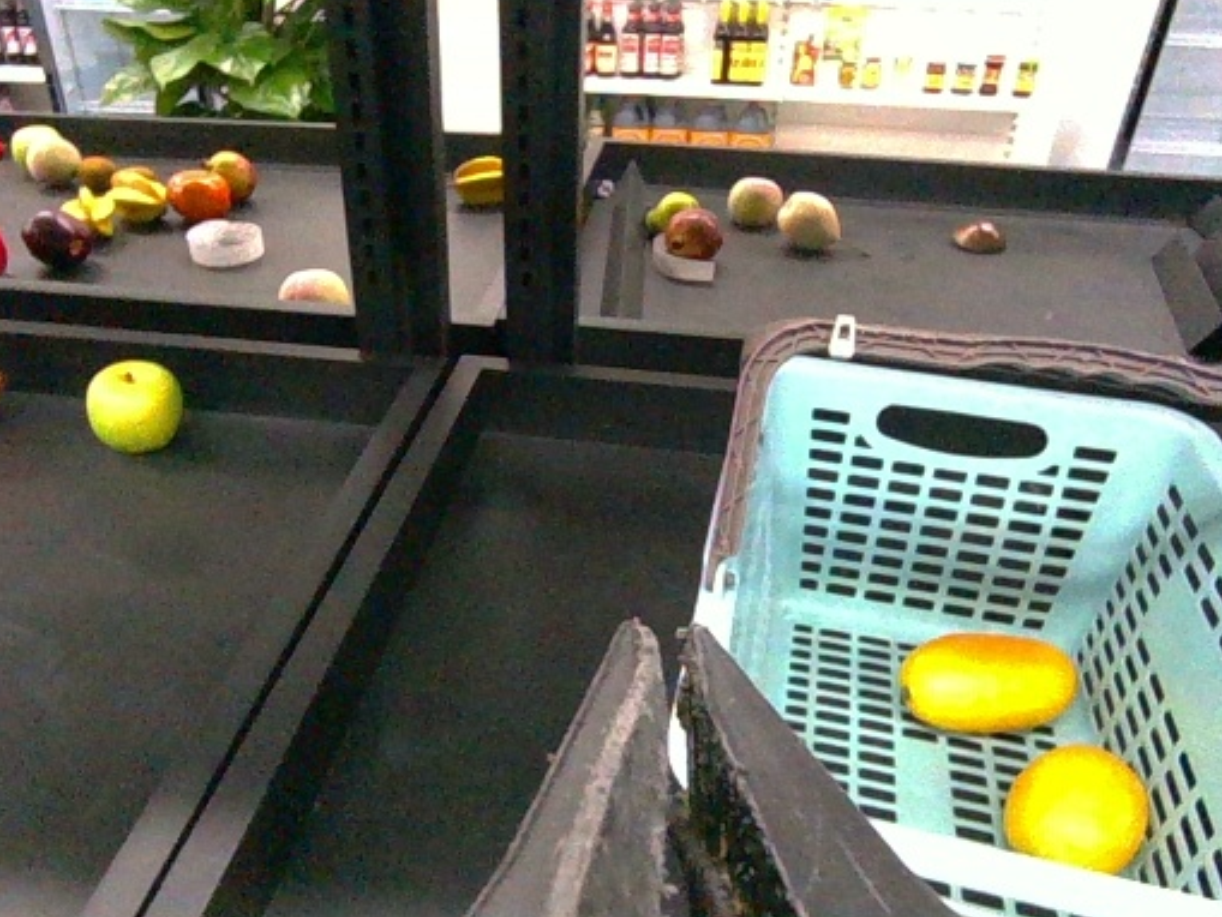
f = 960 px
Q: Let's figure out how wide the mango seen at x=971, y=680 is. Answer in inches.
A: The mango seen at x=971, y=680 measures 2.4 inches across.
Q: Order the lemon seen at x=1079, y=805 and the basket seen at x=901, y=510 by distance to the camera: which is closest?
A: Between the lemon seen at x=1079, y=805 and the basket seen at x=901, y=510, the one closer to the camera is the lemon.
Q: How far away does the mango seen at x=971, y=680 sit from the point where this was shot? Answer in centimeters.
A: The mango seen at x=971, y=680 sits 58.9 centimeters from the camera.
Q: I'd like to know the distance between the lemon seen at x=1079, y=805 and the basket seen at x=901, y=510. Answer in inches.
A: The Euclidean distance from the lemon seen at x=1079, y=805 to the basket seen at x=901, y=510 measures 8.6 inches.
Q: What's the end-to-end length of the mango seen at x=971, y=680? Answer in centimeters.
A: Based on the photo, the length of the mango seen at x=971, y=680 is estimated at 10.6 centimeters.
